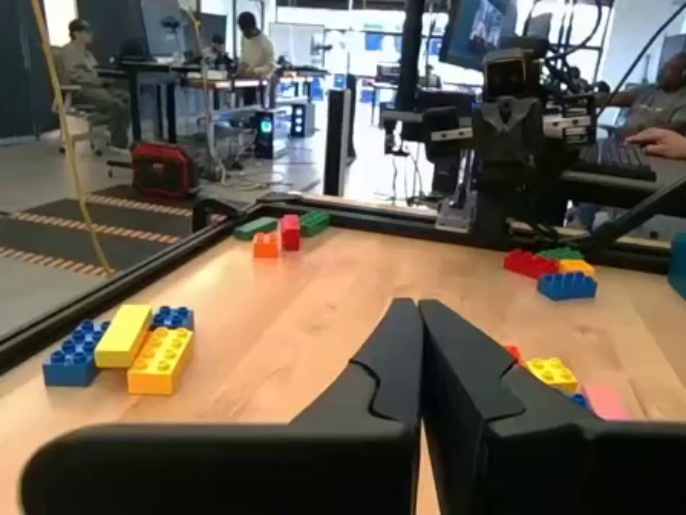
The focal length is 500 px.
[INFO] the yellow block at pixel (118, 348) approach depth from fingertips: 22cm.
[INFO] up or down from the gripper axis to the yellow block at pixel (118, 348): Down.
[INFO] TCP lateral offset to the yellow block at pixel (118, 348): Left 19cm.
